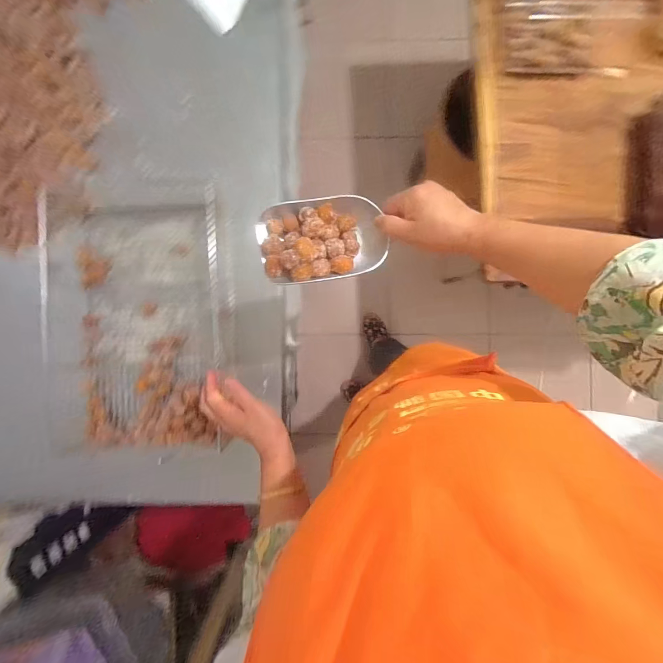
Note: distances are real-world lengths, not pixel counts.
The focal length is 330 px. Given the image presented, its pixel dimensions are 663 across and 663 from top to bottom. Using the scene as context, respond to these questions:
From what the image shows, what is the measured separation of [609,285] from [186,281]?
0.643 metres

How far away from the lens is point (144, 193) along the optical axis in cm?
64.9

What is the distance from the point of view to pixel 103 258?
0.661m

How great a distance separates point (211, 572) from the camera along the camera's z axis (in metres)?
0.932

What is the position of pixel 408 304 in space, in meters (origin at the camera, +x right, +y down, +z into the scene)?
(0.321, -0.114, 1.375)

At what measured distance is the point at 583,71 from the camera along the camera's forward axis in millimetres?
650

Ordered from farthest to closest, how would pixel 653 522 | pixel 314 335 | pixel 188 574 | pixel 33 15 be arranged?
pixel 314 335 > pixel 188 574 > pixel 33 15 > pixel 653 522

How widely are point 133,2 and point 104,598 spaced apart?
1215mm

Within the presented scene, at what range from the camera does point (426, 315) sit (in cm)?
138.2

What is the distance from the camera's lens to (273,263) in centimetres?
38.6

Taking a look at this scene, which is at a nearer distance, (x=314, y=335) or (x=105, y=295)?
(x=105, y=295)

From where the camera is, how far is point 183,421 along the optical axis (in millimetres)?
615

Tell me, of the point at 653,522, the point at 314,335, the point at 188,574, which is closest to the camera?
the point at 653,522

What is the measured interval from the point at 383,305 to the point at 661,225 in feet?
2.855

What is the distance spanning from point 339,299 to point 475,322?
685mm

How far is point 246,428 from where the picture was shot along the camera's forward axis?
457 mm

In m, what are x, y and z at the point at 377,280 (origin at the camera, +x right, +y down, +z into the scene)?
(0.188, -0.208, 1.342)

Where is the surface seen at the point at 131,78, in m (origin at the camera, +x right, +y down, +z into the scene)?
(-0.387, -0.489, 0.639)

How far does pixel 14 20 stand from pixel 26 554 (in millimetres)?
982

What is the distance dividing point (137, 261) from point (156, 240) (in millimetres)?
60

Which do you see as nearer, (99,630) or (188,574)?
(99,630)

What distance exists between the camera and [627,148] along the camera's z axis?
67.0 cm

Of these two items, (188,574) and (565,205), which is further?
(188,574)
